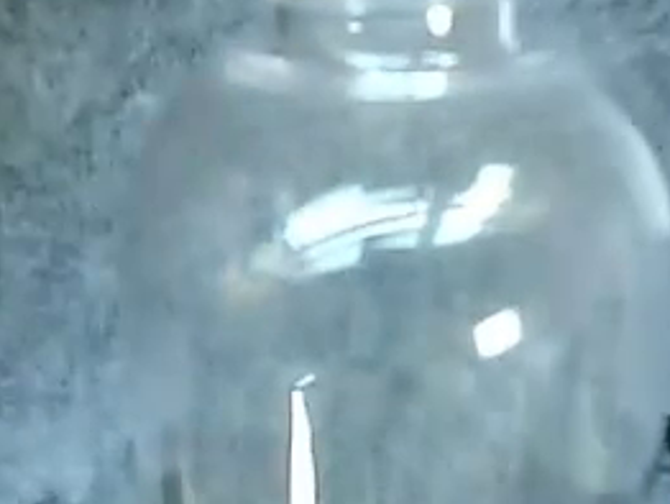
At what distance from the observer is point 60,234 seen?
5.05 inches

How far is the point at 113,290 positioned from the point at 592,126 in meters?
0.055

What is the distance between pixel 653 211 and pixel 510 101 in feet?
0.072

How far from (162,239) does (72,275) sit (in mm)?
15

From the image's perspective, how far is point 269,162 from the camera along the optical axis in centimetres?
11.3

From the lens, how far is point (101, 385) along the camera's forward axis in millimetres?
133

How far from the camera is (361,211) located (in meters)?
0.111

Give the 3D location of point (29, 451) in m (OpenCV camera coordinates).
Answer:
(-0.037, 0.024, 0.136)

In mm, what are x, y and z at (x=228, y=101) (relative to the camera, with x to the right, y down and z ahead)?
(-11, -15, 118)

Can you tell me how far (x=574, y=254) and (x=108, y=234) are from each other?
0.166 feet

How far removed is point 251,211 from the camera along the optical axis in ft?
0.368

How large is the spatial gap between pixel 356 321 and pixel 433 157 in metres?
0.017

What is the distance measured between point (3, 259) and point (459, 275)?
2.08 inches

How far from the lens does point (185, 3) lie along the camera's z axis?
12.1 centimetres

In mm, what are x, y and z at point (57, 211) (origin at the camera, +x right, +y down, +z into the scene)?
(-31, -5, 127)

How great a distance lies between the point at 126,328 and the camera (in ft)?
0.423

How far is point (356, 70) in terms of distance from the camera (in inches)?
4.41

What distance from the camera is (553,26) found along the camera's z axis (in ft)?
0.386
